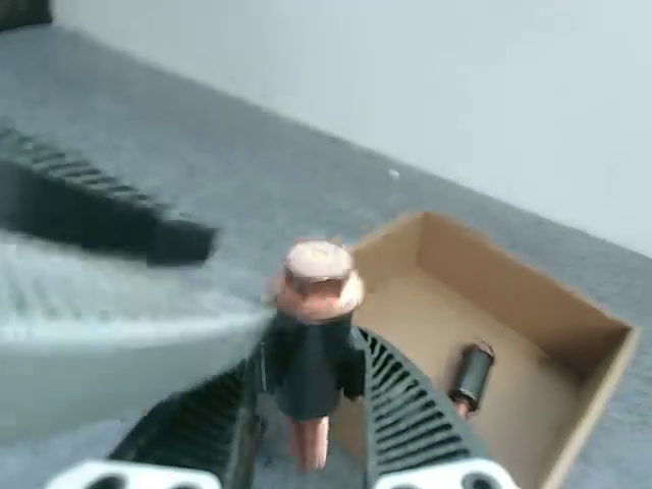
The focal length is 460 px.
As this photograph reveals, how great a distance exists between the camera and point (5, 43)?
1.901 ft

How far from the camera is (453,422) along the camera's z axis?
87mm

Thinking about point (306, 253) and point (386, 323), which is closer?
point (306, 253)

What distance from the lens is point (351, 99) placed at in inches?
19.02

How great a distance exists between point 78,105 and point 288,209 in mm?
267

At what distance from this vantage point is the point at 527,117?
0.413 metres

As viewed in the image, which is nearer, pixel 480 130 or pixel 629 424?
pixel 629 424

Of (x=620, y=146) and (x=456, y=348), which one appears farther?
(x=620, y=146)

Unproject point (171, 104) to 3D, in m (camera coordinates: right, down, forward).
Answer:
(-0.185, -0.156, 0.512)

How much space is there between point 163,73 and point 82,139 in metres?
0.194

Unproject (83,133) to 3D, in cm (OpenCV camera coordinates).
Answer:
(-23.8, -10.4, 43.0)

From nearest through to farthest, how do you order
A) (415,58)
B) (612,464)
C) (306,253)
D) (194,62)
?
(306,253) → (612,464) → (415,58) → (194,62)

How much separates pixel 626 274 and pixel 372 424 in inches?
15.20

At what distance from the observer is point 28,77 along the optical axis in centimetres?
50.9

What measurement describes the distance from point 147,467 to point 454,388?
0.204 meters

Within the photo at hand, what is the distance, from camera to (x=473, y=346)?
10.62 inches

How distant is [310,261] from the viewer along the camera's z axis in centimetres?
9.6

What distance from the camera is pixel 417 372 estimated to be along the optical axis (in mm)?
102

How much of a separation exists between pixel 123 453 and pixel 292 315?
1.56 inches

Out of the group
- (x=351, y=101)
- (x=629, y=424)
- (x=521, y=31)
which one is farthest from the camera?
(x=351, y=101)

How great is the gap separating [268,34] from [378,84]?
13.5 centimetres

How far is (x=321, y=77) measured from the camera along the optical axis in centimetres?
48.8

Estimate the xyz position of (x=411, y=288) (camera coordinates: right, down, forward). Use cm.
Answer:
(5.2, 3.2, 32.9)
